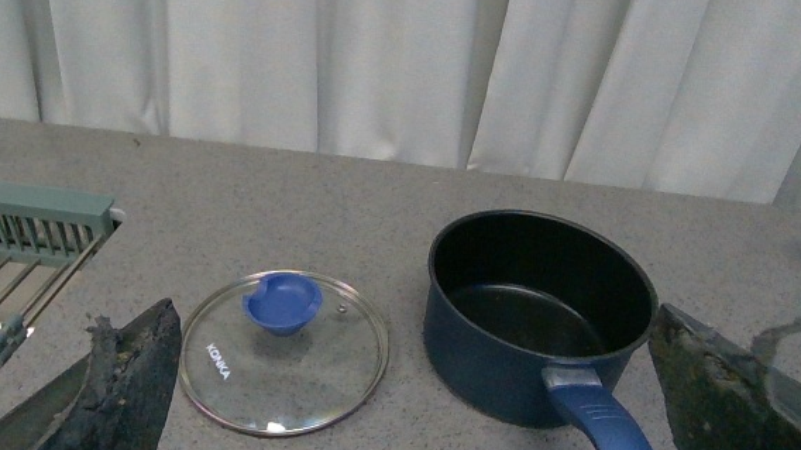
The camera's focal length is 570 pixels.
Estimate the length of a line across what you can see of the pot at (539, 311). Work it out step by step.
Real size ≈ 13.2 cm
Opposite edges: (539, 427), (652, 288)
Apparent size = sqrt((652 - 539)^2 + (427 - 288)^2) = 179 px
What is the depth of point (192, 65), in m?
0.70
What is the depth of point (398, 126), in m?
0.71
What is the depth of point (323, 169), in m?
0.71
